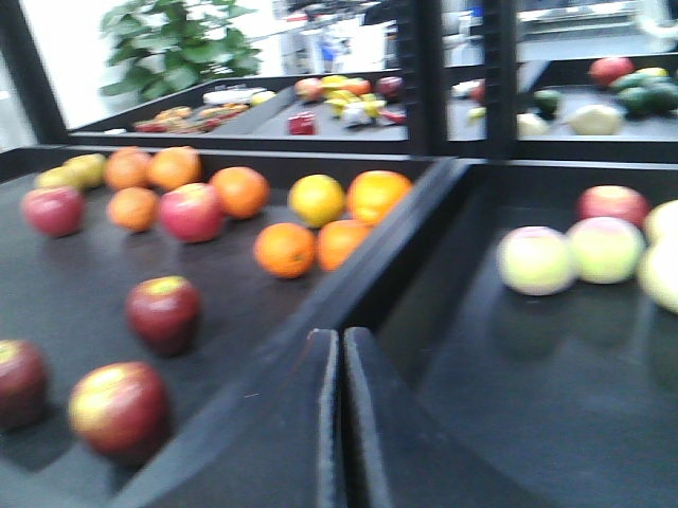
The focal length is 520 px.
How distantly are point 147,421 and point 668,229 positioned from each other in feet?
1.87

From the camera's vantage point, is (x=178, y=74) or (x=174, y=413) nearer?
(x=174, y=413)

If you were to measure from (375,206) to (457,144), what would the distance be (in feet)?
0.88

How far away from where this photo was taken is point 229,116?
161.4cm

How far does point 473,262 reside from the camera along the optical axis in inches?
26.92

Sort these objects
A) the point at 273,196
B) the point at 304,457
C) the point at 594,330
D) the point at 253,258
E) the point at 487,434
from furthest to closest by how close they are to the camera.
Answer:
1. the point at 273,196
2. the point at 253,258
3. the point at 594,330
4. the point at 487,434
5. the point at 304,457

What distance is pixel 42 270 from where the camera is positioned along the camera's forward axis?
32.74 inches

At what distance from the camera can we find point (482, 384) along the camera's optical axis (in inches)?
19.19

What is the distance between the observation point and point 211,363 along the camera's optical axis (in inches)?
22.16

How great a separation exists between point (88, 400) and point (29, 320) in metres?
0.34

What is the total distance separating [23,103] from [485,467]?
5.128ft

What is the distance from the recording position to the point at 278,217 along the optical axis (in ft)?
2.99

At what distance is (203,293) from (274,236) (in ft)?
0.41

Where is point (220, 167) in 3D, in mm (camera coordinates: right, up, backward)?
(-241, 145, -1088)

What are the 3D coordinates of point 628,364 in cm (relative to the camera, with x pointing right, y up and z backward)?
(26.8, -11.7, -48.8)

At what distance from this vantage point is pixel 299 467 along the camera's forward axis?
66 millimetres

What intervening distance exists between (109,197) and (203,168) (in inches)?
8.42

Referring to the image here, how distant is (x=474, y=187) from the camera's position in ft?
2.71

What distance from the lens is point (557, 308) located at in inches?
22.70

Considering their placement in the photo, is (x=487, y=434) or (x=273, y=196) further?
(x=273, y=196)

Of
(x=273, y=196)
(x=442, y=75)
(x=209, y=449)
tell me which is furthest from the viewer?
(x=273, y=196)

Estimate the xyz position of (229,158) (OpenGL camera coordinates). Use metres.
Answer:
(-0.219, 0.162, -1.069)

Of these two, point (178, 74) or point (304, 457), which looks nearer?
point (304, 457)
